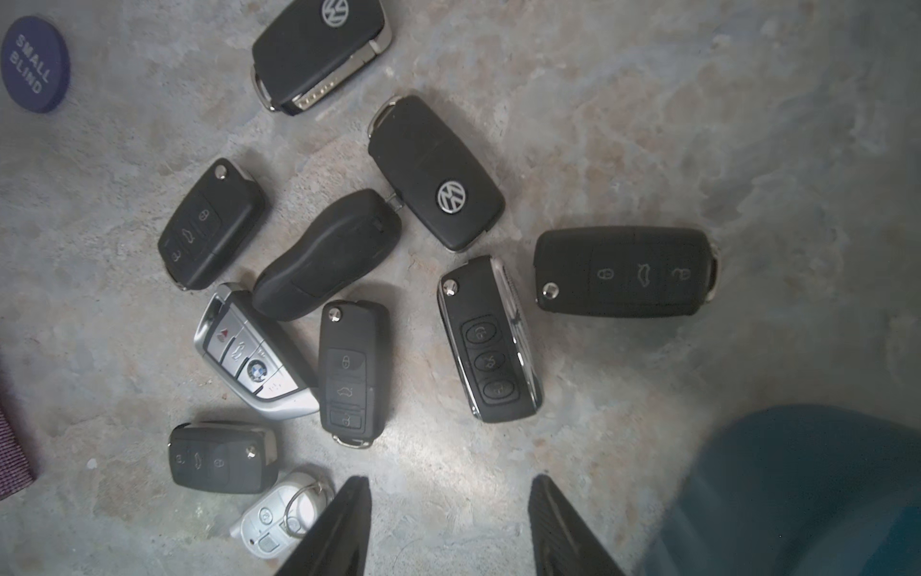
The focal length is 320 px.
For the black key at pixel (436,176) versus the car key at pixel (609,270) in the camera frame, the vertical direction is up.
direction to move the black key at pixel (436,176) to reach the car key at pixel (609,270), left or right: right
